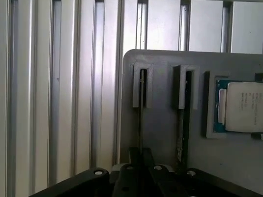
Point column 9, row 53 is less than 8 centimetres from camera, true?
No
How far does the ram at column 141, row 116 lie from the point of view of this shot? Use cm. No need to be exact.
17 centimetres
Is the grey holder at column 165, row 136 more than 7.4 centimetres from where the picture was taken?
Yes
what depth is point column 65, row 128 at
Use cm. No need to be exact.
18 centimetres
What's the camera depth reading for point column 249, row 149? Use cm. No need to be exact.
18 centimetres
